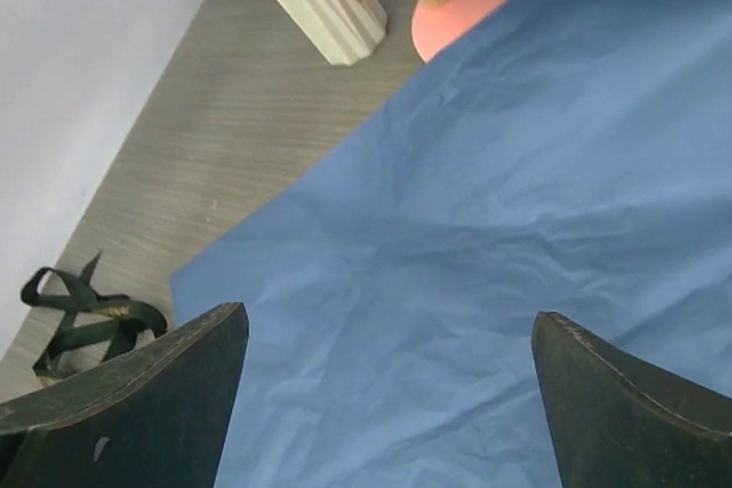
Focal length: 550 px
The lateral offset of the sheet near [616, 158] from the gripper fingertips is 15.3 cm right.
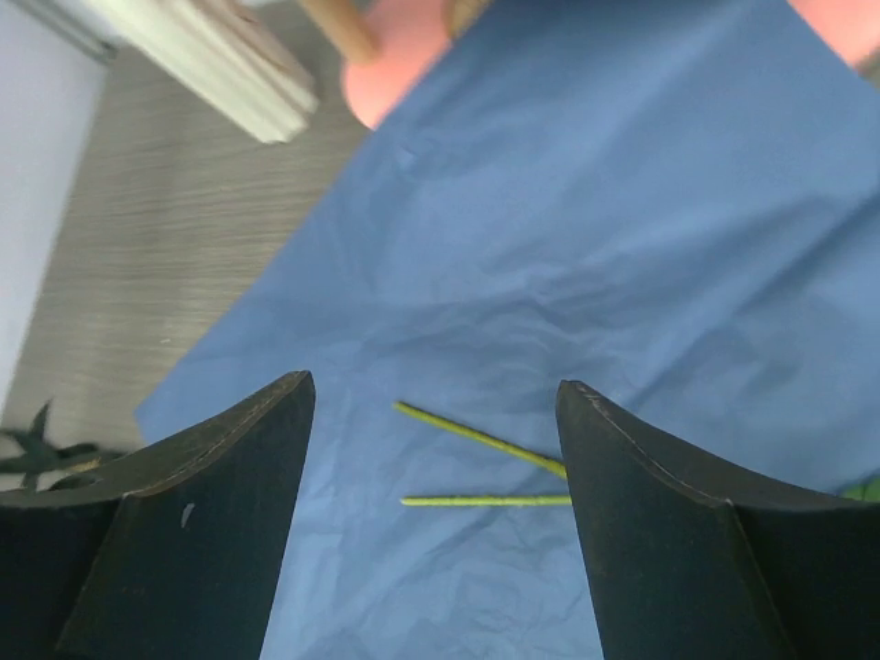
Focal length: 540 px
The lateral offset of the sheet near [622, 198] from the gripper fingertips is 11.5 cm right.
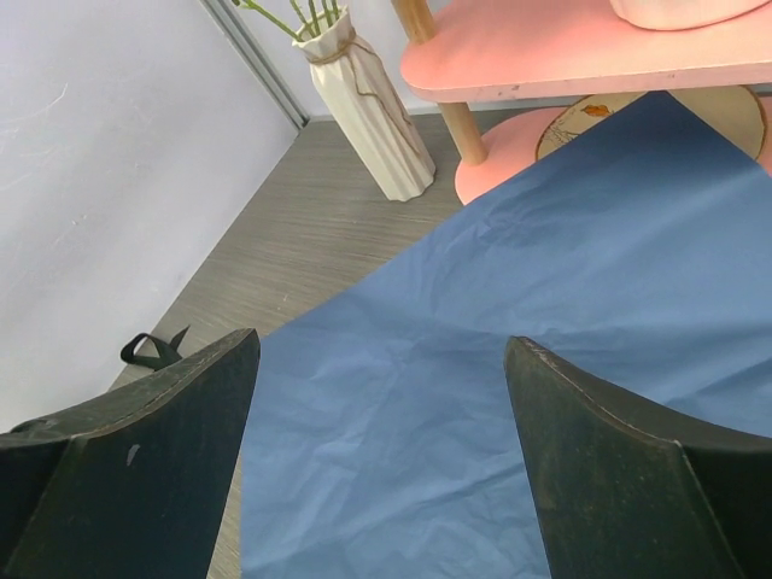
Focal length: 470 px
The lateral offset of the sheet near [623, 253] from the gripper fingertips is 20.7 cm right.
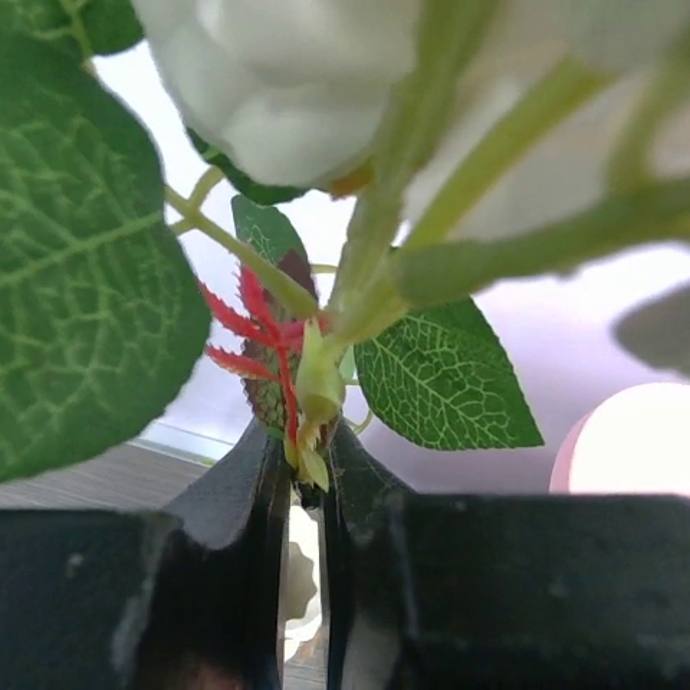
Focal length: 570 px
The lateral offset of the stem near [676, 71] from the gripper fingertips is 4.1 cm right.
